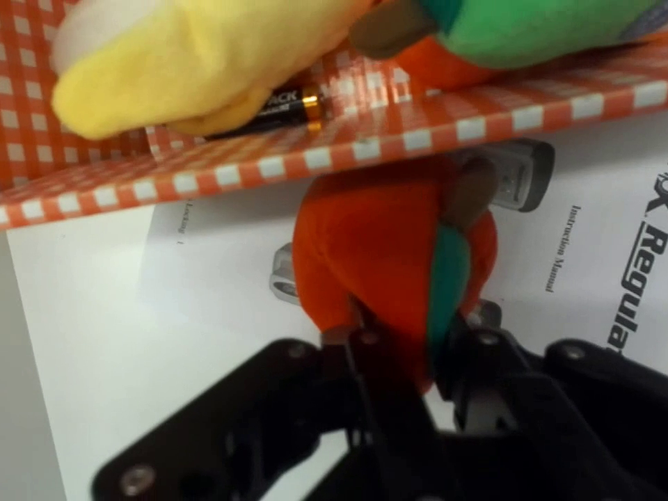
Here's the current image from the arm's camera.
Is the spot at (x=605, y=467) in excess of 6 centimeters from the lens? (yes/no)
yes
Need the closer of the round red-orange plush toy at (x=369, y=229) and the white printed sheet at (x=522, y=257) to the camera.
round red-orange plush toy
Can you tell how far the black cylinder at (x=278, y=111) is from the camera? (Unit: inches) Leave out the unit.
7
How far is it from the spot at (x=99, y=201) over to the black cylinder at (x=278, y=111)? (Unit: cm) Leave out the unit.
9
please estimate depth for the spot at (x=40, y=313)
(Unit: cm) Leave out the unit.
25
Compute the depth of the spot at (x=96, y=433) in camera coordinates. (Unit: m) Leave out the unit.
0.25
